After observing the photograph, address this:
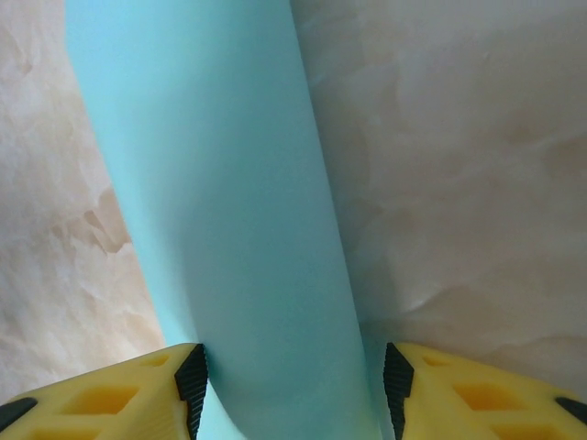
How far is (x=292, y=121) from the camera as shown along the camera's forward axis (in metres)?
0.082

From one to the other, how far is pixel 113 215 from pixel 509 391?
0.147m

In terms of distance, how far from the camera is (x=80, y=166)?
153 millimetres

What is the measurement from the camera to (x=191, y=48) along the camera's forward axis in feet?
0.248

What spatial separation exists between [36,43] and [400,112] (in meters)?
0.153

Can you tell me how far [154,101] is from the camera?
3.26 inches

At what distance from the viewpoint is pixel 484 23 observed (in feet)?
0.219

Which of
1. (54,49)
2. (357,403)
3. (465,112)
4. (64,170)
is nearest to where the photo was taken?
(465,112)

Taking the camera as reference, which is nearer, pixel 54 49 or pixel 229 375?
pixel 229 375

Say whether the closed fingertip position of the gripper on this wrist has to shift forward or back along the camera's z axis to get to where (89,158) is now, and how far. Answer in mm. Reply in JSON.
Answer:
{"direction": "forward", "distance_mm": 55}

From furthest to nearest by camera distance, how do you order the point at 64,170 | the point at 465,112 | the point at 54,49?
the point at 64,170 > the point at 54,49 > the point at 465,112

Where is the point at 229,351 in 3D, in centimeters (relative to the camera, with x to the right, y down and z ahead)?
(-1.6, 3.2, 8.9)

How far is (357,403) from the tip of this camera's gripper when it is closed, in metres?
0.020

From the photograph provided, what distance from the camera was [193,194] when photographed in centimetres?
8.4

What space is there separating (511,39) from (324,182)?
0.047 metres

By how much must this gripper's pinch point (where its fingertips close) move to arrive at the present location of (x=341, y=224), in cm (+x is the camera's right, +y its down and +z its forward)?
(1.2, -3.5, 0.1)

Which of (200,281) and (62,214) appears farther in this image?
(62,214)

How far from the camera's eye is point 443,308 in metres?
0.086

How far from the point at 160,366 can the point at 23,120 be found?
0.517ft

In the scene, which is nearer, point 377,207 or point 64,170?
point 377,207

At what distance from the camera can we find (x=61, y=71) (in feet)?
0.465

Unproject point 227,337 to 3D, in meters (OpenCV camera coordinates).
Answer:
(-0.016, 0.028, 0.089)

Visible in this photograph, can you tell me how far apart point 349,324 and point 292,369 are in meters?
0.019

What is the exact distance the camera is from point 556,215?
0.227 feet

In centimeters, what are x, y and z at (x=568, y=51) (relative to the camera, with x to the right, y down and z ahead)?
(4.8, -3.0, 6.2)

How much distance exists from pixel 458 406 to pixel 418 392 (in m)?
0.011

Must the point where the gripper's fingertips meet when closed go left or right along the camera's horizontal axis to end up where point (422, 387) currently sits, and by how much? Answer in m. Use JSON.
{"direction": "right", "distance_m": 0.024}
